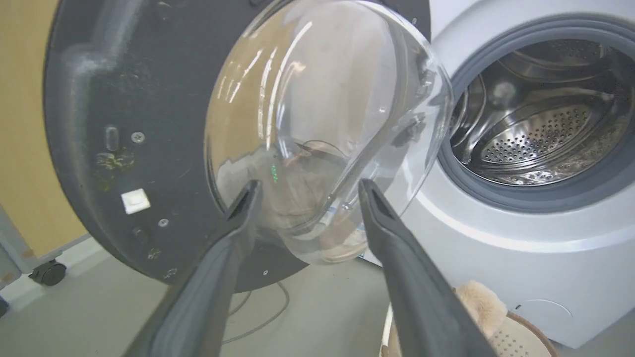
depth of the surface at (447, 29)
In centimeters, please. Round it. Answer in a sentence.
It's roughly 39 cm from the lens.
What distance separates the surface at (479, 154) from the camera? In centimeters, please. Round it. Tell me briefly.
Close to 79 cm.
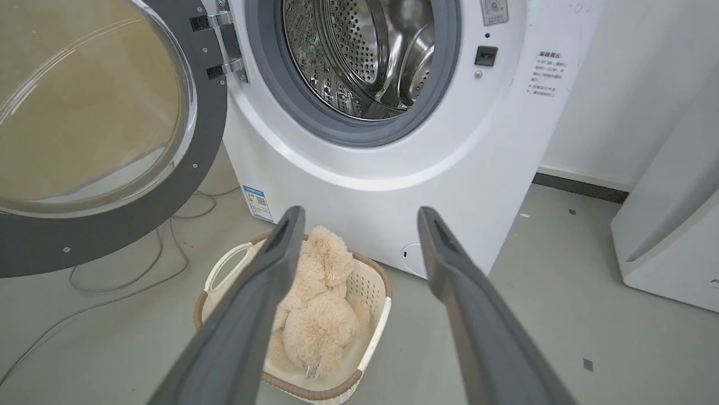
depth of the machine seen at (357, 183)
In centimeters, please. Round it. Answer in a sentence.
It's roughly 54 cm from the lens.
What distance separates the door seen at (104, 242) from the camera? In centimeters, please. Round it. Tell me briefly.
Close to 40 cm.
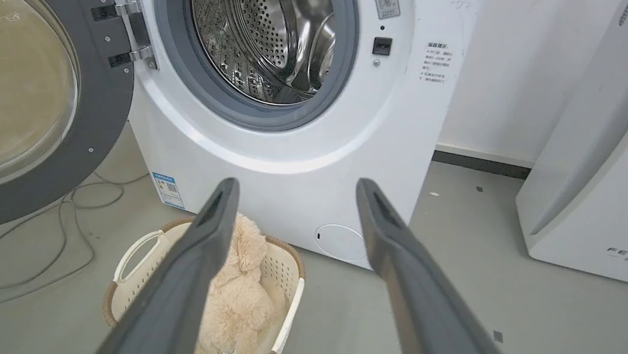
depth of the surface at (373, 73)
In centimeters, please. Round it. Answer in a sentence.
It's roughly 41 cm from the lens.
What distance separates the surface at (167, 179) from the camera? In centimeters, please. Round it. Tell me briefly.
Close to 70 cm.
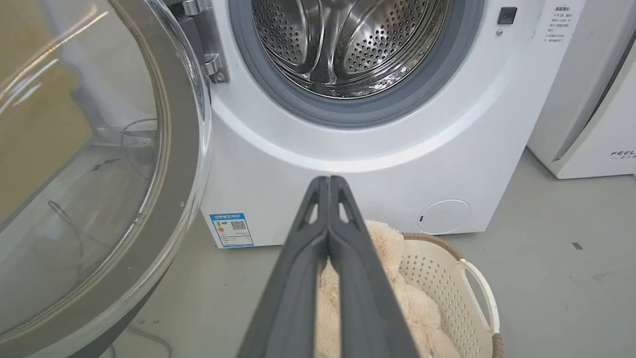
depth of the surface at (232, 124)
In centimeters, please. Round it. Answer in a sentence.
It's roughly 47 cm from the lens.
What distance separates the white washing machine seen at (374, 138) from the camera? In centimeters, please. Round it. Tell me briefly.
Close to 50 cm.
